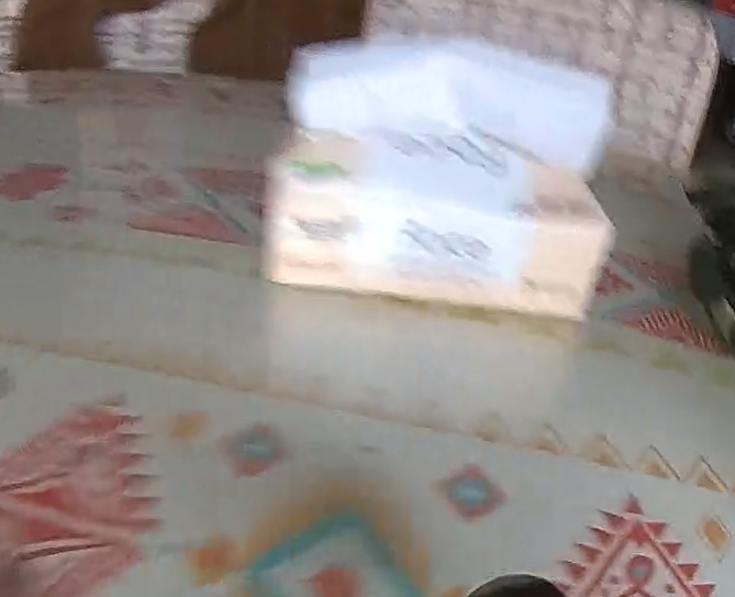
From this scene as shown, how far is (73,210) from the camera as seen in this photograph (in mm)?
331

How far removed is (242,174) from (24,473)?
0.23 metres

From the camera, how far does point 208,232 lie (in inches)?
12.54

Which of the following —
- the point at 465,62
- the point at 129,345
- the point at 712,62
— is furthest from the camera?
the point at 712,62

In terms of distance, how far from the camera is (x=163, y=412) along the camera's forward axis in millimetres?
218

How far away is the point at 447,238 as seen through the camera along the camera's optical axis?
264mm

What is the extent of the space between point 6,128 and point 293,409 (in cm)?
36.3

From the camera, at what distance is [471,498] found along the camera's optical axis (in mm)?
200

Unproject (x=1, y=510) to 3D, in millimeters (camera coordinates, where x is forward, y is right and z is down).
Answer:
(178, -115, 55)

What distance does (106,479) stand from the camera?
0.19 m

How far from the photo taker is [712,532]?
19.5 cm

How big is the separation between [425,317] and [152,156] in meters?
0.21

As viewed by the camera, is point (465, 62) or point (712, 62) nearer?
point (465, 62)

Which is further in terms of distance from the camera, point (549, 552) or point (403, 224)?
point (403, 224)

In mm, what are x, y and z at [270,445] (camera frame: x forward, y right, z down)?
(210, -31, 45)

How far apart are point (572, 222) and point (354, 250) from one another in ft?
0.28

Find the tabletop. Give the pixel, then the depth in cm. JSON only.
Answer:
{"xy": [187, 384], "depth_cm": 23.1}

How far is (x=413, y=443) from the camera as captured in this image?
0.22 metres
